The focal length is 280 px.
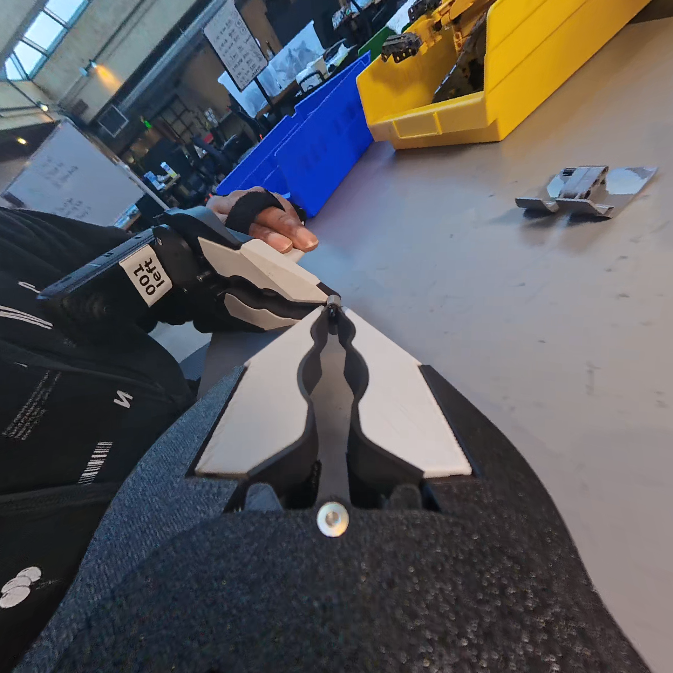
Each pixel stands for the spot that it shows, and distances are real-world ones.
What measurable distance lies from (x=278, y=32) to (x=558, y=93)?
20.465 ft

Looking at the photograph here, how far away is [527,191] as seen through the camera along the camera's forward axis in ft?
0.741

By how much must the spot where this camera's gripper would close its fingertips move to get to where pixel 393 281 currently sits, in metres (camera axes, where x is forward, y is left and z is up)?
(0.101, -0.051, 0.035)

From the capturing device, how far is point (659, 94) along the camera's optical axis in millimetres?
209

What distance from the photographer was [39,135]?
4.681 m

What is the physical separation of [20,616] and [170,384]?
17.1 centimetres

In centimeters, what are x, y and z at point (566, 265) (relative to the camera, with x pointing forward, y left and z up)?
(17.2, -14.0, 4.3)

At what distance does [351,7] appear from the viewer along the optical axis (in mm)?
3766

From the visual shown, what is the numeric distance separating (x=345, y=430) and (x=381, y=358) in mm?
108

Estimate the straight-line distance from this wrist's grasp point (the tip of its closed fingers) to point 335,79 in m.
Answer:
0.599

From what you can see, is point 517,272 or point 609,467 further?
point 517,272

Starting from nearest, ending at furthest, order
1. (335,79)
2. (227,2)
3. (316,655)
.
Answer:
1. (316,655)
2. (335,79)
3. (227,2)

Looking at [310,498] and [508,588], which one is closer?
[508,588]

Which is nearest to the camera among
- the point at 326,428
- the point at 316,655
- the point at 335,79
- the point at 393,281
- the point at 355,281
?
the point at 316,655

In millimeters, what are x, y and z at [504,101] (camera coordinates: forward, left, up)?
(261, -155, 218)

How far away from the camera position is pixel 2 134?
14.227ft

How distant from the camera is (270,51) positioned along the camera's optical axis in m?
4.176

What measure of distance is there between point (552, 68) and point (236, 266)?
35.3 centimetres

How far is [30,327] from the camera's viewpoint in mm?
237

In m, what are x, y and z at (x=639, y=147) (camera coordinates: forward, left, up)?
(0.192, -0.206, 0.129)

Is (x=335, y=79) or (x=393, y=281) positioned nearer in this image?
(x=393, y=281)

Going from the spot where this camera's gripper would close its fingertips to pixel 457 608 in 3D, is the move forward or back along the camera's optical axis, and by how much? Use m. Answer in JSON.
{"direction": "back", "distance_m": 0.111}

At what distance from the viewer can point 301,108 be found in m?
0.603

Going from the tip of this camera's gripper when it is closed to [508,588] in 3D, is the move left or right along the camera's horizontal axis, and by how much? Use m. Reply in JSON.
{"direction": "right", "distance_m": 0.026}

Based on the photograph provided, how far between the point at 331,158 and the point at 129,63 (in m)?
7.265

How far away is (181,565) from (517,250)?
0.775 feet

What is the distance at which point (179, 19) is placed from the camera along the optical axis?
4.720m
